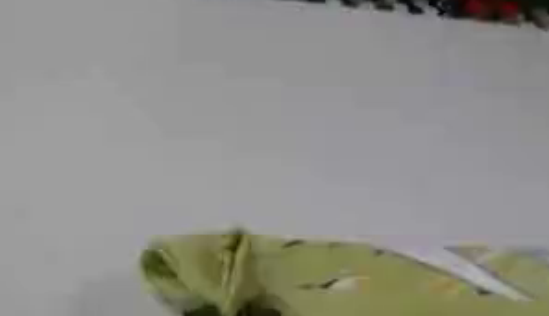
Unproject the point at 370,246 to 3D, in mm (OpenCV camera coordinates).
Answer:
(44, 42, 293)

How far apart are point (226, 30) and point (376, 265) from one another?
29.0 cm

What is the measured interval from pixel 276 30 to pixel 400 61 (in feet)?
0.344

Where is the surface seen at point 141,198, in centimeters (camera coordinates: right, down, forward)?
(-6.7, 2.0, 29.8)

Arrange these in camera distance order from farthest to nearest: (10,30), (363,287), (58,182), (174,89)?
(10,30) → (174,89) → (58,182) → (363,287)

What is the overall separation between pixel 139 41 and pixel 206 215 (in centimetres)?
21.7

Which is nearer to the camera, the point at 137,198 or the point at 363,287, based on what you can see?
the point at 363,287

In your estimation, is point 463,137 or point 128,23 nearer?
point 463,137

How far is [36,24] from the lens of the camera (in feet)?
1.514

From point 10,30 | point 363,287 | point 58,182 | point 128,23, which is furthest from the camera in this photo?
point 128,23

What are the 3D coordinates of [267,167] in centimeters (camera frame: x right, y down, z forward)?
(-0.5, 0.5, 34.4)

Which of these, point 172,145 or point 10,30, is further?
point 10,30

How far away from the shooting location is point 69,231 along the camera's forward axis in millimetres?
268

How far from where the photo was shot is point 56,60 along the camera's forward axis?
0.414 meters

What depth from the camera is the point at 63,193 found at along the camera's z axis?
0.954 feet

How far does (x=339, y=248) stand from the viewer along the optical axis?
11.25 inches

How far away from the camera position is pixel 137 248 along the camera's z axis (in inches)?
10.49

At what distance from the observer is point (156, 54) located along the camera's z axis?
17.66 inches

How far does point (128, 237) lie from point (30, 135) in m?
0.103

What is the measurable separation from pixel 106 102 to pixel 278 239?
0.157 metres

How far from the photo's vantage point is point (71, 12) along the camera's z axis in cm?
49.4

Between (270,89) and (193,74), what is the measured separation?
55 millimetres

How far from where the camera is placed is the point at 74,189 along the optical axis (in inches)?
11.62
